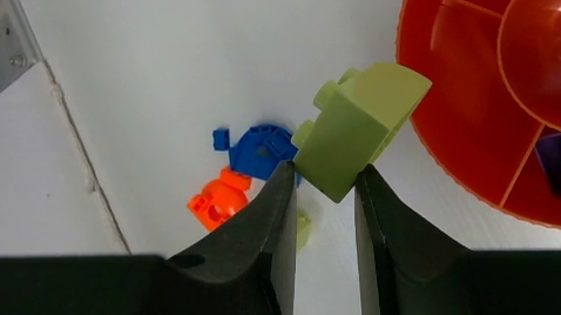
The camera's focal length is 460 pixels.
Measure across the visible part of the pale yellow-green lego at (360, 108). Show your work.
Physical size ≈ 4.5 cm
Opposite edges: (307, 179), (394, 64)
Size in the image = √((394 - 307)² + (179 - 64)²) = 144 px
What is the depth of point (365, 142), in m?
0.129
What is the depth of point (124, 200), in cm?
39.7
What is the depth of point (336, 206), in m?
0.325
